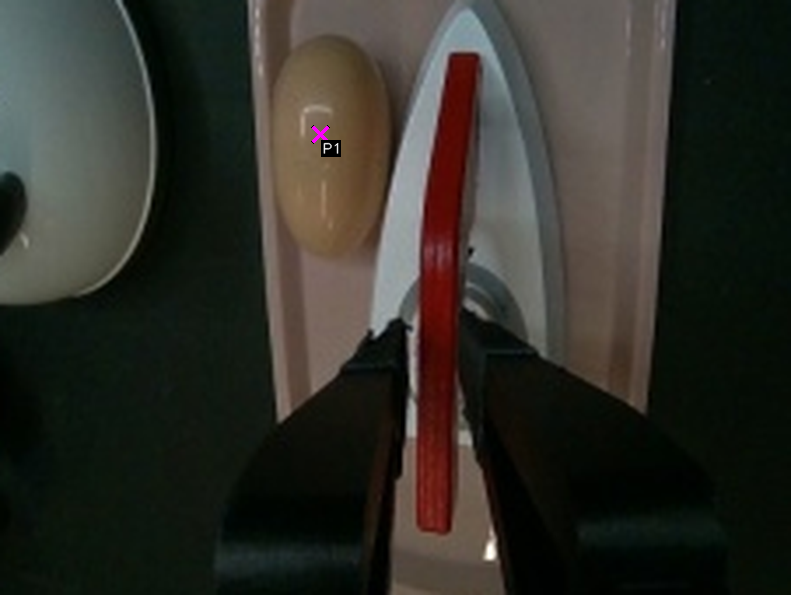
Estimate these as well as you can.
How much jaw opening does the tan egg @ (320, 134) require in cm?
4.3 cm
